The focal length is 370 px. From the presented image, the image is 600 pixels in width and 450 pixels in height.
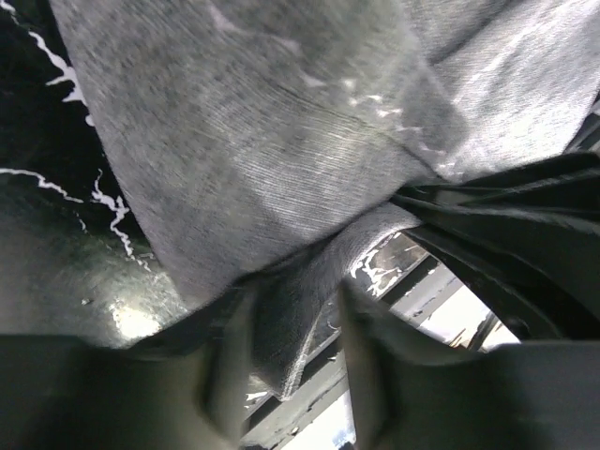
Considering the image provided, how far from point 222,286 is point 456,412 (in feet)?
0.334

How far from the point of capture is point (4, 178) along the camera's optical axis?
0.077m

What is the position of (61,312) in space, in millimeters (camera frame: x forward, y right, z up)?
(109, -72, -25)

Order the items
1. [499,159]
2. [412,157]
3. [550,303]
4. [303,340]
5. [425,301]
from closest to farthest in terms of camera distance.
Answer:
[550,303] → [303,340] → [412,157] → [499,159] → [425,301]

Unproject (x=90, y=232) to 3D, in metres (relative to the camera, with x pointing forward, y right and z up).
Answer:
(0.098, -0.057, -0.001)

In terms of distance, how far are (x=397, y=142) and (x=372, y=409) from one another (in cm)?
10.5

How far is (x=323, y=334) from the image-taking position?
258 mm

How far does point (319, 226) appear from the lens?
140 mm

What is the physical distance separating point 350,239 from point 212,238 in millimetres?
55

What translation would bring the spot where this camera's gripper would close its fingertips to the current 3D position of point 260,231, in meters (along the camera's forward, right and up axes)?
(-0.025, -0.012, 0.018)

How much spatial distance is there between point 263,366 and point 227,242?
0.175ft

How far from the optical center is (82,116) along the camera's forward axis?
7.9 centimetres

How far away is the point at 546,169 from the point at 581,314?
0.212ft

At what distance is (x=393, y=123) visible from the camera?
0.445ft

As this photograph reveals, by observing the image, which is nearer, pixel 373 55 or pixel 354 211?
pixel 373 55

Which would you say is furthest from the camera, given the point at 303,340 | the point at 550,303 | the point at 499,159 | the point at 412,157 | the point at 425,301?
the point at 425,301

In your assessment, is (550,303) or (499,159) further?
(499,159)

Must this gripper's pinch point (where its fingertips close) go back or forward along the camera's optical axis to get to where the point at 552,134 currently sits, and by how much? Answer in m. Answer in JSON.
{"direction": "forward", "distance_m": 0.051}

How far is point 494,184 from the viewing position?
5.96 inches

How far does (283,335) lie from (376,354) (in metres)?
0.076

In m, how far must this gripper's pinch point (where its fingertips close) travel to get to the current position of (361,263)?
0.080

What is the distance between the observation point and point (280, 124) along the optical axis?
0.108 meters

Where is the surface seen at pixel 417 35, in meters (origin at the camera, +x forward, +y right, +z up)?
(0.119, 0.038, 0.064)

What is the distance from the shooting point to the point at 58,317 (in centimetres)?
10.9

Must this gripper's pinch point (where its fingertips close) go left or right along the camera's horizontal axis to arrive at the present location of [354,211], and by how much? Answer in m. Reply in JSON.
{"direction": "right", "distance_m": 0.023}

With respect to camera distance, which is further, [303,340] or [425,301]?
[425,301]

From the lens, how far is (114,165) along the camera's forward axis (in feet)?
0.289
